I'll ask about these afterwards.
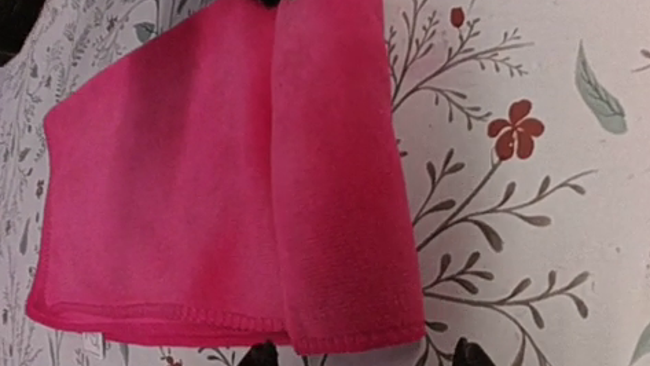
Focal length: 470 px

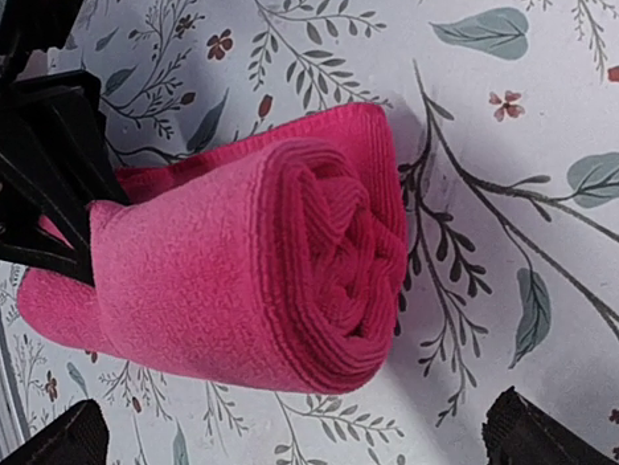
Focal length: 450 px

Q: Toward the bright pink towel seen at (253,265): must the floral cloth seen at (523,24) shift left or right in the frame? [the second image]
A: left
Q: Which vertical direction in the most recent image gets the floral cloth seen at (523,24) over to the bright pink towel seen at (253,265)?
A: down
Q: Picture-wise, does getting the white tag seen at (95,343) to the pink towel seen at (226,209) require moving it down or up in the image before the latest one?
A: up
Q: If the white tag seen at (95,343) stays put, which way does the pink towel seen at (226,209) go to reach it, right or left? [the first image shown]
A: left
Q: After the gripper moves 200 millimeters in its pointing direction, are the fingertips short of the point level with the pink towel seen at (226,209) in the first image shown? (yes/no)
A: no
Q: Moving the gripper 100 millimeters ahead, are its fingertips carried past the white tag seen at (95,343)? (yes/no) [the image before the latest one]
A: yes
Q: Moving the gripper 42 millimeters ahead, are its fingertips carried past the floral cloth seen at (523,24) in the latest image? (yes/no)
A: no
